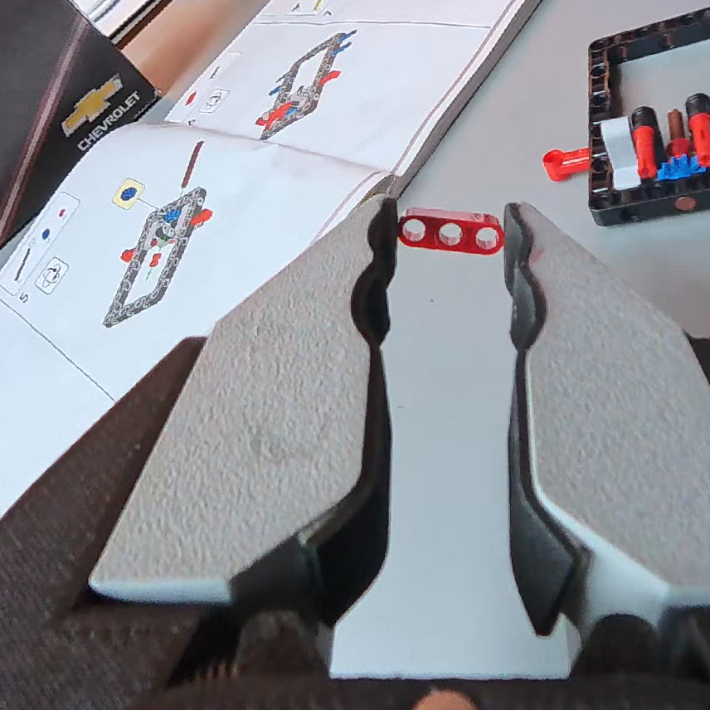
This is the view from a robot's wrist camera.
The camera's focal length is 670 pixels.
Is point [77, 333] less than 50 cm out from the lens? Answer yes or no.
Yes.
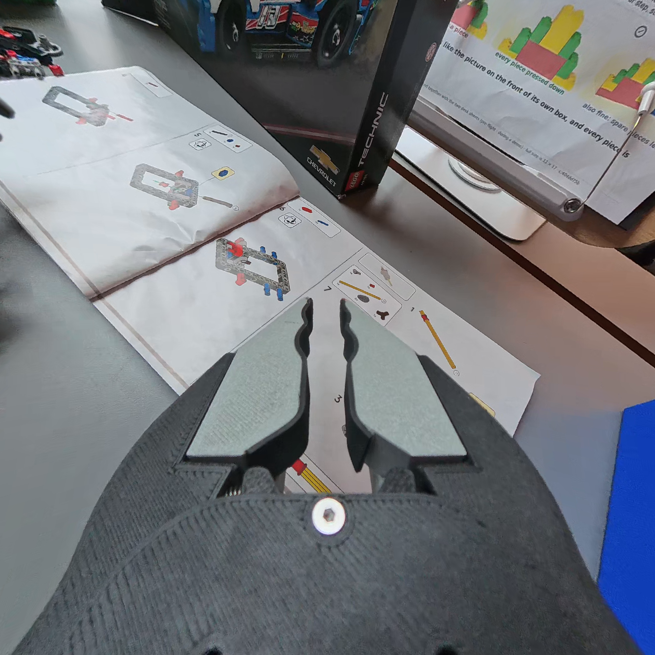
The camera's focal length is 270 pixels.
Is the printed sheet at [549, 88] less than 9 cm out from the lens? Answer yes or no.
No.
